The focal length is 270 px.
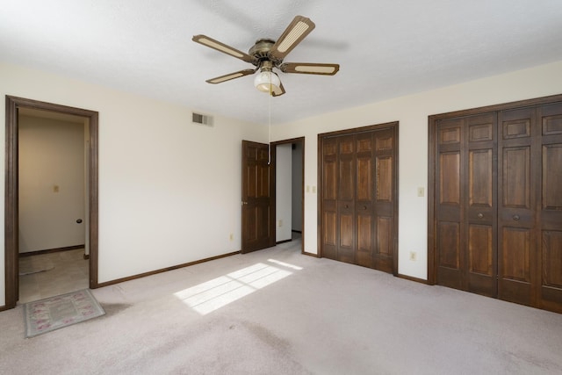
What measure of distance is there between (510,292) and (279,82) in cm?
322

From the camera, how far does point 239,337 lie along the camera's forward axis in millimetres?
2150

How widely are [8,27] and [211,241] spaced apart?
3276 mm

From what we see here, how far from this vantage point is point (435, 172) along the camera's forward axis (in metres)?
3.29

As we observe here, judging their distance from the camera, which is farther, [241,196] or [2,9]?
[241,196]

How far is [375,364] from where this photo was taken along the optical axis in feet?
6.05

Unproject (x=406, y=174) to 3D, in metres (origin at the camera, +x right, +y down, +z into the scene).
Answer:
(1.66, -0.18, 3.53)

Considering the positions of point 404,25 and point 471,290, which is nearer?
point 404,25

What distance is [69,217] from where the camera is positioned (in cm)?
506

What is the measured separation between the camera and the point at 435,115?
3.27m

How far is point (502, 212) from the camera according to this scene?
9.40 feet

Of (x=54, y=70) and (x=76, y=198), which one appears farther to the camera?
(x=76, y=198)

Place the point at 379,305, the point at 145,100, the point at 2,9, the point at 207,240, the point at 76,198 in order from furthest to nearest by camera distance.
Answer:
the point at 76,198, the point at 207,240, the point at 145,100, the point at 379,305, the point at 2,9

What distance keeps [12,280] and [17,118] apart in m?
1.64

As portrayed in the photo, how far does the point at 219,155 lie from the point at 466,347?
3.87 meters

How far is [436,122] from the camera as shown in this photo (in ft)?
10.7

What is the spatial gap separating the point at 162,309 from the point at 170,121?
8.18 ft

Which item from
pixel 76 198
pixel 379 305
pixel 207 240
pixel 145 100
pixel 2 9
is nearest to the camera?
pixel 2 9

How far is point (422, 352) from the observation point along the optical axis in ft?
6.51

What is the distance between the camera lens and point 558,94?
101 inches

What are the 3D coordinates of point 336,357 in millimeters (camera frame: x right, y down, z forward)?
(402, 1227, 1912)

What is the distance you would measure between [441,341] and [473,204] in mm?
1662

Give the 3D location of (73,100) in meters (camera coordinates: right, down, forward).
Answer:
(-2.35, -0.98, 3.00)
